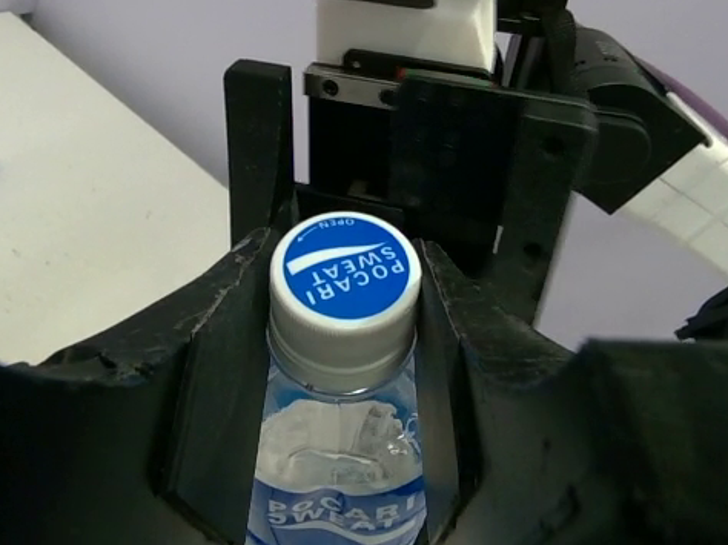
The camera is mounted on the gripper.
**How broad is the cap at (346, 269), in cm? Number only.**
2.6

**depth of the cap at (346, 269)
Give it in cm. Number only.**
11.4

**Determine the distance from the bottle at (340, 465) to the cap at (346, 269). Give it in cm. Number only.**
4.9

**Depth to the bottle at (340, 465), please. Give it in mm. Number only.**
131

